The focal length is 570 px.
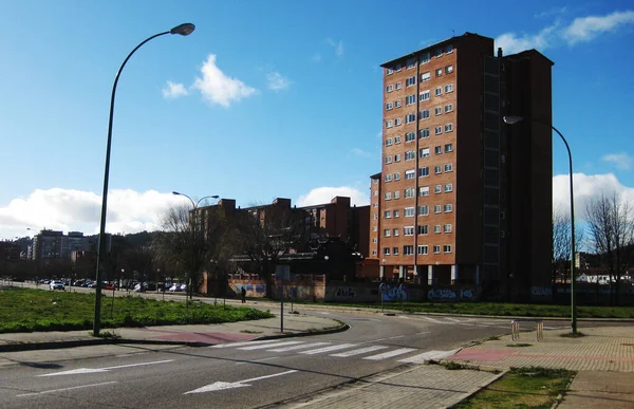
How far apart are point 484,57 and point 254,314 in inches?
2398

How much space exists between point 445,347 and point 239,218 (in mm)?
55545

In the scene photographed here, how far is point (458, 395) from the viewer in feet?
30.7

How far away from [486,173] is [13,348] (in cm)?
7049

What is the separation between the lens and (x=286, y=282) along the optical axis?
211 ft

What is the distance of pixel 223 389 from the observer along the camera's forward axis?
988cm

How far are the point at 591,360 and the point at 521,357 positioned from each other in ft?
5.61

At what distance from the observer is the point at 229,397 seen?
920 cm

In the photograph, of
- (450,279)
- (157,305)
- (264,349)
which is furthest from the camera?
(450,279)

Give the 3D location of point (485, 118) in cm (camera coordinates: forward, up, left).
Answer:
(7725, 1161, -2287)

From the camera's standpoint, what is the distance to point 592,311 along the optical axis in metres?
45.0

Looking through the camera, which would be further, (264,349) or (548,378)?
(264,349)

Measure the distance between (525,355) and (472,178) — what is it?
200 ft

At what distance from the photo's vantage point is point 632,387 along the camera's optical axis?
9.90 meters

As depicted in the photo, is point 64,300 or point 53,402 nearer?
point 53,402

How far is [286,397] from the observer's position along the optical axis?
941 cm

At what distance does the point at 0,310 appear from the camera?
2623 centimetres

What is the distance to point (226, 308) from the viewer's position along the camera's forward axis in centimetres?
3438

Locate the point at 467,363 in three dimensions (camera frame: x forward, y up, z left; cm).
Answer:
(1384, -385, -366)

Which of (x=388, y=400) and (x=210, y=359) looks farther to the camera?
(x=210, y=359)

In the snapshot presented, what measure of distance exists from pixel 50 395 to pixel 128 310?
22220 mm

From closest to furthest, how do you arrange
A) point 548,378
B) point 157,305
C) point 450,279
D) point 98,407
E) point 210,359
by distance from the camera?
point 98,407 < point 548,378 < point 210,359 < point 157,305 < point 450,279

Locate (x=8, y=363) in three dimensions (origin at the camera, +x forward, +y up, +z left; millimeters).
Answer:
(12055, -3356, 6522)
